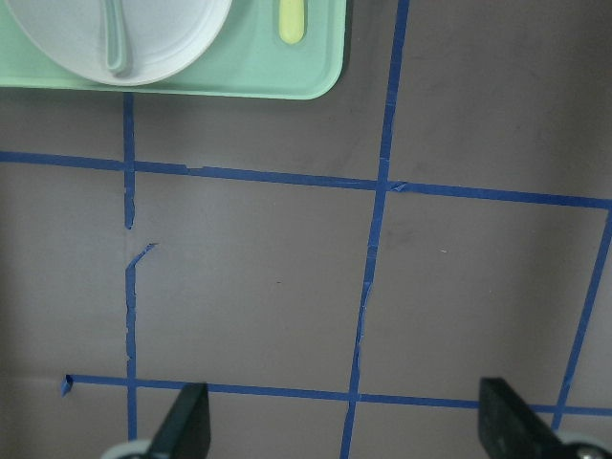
> Compared with the point at <181, 308>, is the point at <307, 76> closer to the camera? Write 1 for yes and 0 for no.
1
> The point at <53, 379> — depth? Report lengths in cm.
48.7
> Is it more than 20 cm from the camera to the point at <428, 325>? Write 1 for yes and 0 for no.
1
> For this image, determine the depth of the point at <573, 417>. Report lengths in cm.
51.1
> How far is the point at <158, 36> from where the picture was taken? Report lengths in cm.
39.5
> What's the depth to the point at <198, 208>? Report lengths in cm.
43.9
> Not the pixel distance, the real one: how far is the point at <158, 36> from the point at <198, 208>? Report lengths in cm.
16.0
> Estimate the true distance between the point at <307, 76> and the point at <428, 325>. Report lengths in cm.
28.4
